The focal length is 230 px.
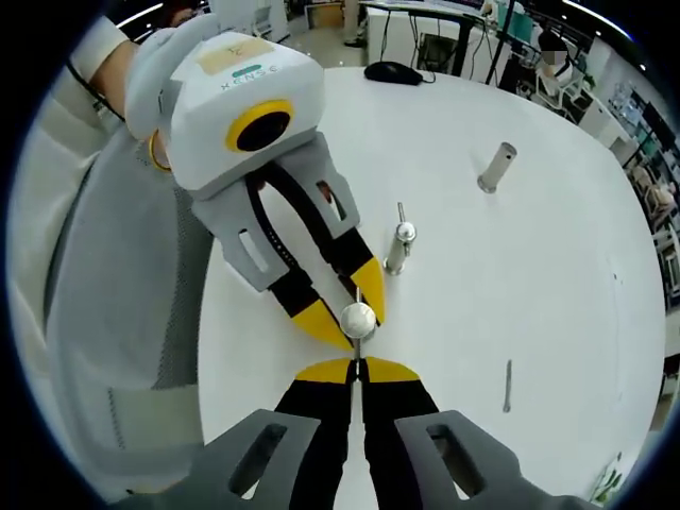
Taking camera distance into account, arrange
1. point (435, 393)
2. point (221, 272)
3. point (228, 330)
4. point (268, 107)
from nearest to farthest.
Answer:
1. point (268, 107)
2. point (435, 393)
3. point (228, 330)
4. point (221, 272)

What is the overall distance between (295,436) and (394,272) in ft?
0.509

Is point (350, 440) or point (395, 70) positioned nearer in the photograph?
point (350, 440)

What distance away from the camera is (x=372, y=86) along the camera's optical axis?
314mm

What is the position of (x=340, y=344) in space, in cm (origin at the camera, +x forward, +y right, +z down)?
(13.3, -0.7, 5.3)

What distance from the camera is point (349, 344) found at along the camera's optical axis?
0.136 metres

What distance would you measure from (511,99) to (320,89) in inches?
22.47

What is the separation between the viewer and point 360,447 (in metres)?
0.137

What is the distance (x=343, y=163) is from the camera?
0.240 meters

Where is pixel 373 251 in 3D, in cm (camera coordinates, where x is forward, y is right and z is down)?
(19.9, 2.0, -0.8)

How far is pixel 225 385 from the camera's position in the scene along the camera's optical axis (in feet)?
0.517

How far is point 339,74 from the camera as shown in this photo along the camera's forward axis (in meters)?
0.340

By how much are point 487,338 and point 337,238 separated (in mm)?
157

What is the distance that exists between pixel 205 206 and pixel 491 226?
9.83 inches

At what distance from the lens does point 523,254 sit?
192mm

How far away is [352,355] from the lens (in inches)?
6.60

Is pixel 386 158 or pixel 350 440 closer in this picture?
pixel 350 440
